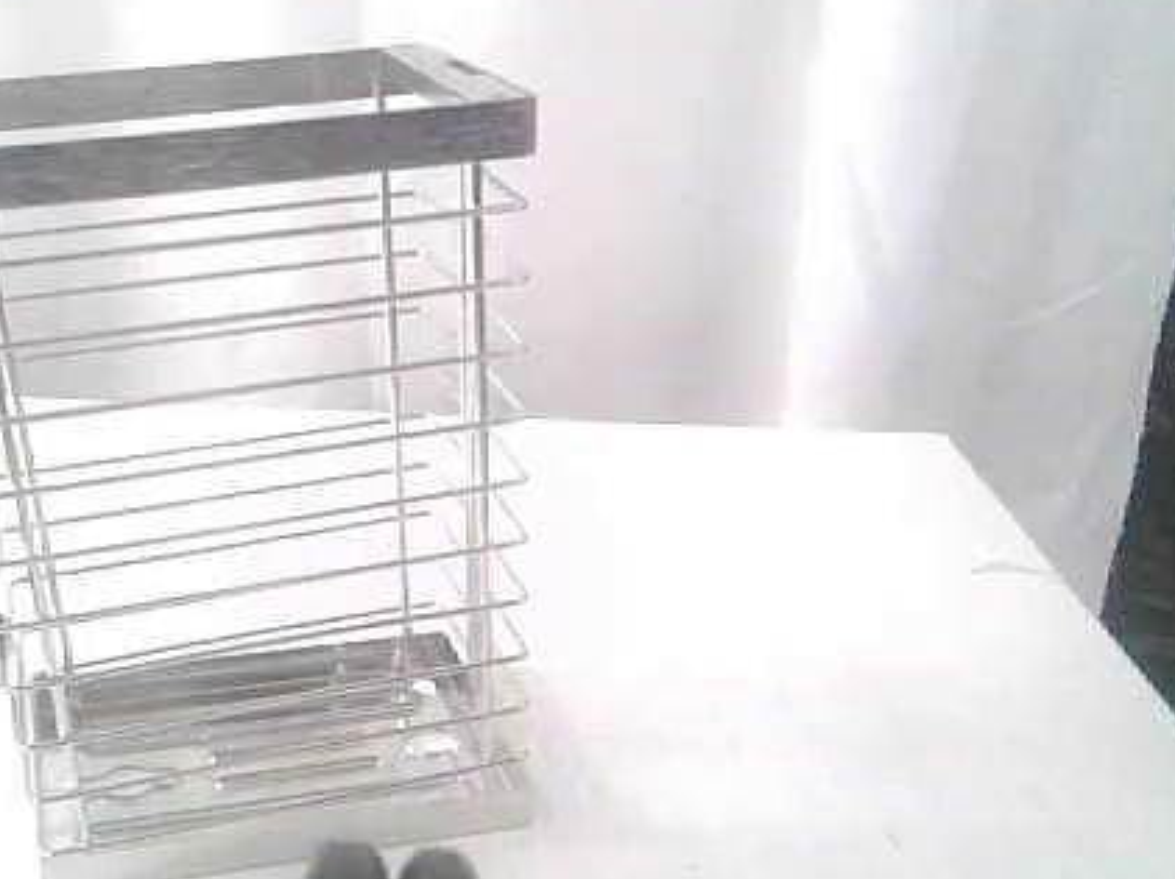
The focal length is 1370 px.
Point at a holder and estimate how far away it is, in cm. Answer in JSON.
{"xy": [230, 467], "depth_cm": 65.8}
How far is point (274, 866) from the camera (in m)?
0.409
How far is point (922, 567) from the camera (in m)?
0.560
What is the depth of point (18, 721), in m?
0.447
